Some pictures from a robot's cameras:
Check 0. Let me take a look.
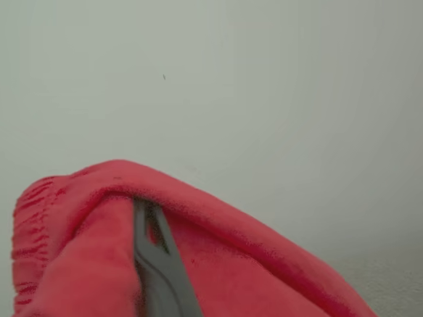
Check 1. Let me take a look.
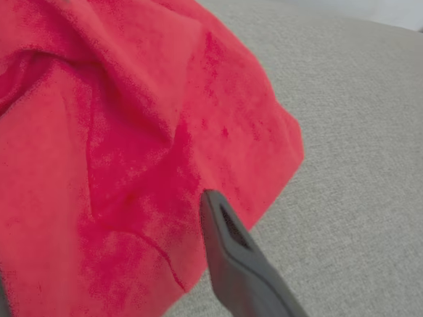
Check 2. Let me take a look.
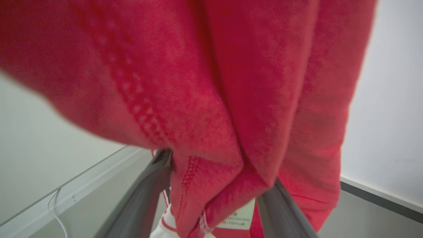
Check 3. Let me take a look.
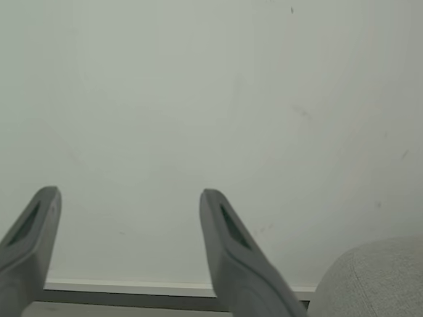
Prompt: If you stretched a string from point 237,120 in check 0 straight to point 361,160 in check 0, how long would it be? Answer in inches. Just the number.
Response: 9.5

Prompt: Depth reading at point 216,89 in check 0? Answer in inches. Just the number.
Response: 24.5

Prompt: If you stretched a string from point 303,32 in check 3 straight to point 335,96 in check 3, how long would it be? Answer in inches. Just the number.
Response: 4.5

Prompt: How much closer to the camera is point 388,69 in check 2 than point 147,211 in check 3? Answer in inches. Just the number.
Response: 13.4

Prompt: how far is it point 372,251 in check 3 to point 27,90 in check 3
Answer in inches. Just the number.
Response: 23.9

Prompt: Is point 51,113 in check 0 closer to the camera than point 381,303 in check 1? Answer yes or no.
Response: No.

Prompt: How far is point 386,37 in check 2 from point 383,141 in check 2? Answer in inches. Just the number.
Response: 11.3

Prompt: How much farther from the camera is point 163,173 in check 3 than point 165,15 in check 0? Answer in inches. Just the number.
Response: 4.0

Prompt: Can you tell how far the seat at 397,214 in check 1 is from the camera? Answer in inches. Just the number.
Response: 8.4

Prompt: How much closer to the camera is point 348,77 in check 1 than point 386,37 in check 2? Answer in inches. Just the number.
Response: 3.2

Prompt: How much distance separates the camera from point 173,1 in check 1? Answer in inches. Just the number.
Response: 4.8

